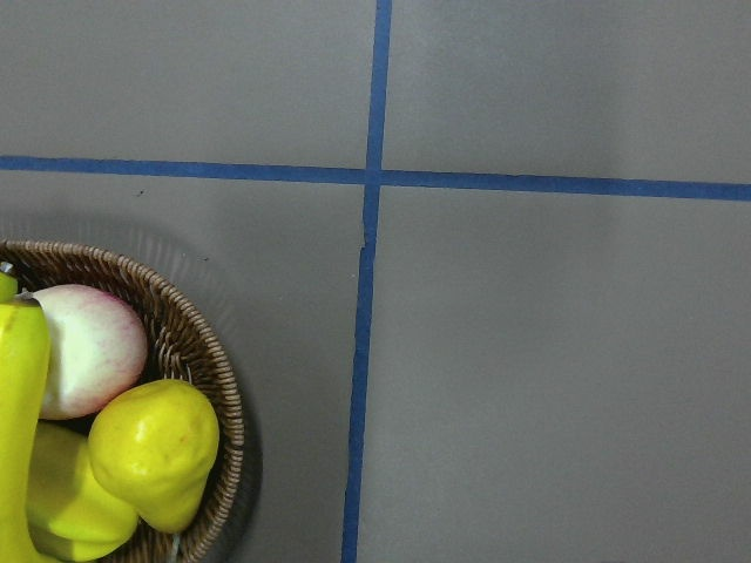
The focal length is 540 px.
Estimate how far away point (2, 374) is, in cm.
26.4
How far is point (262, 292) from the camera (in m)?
0.362
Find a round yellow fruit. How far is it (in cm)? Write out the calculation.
Position in the image: (153, 450)
Opposite edges: (107, 405), (206, 482)
Size in pixels = √((206 - 107)² + (482 - 405)²) = 125 px
Physical size ≈ 7.1 cm
Distance = focal length × physical size / size in pixels = 540 × 7.1 / 125 = 30.7 cm
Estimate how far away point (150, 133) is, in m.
0.369
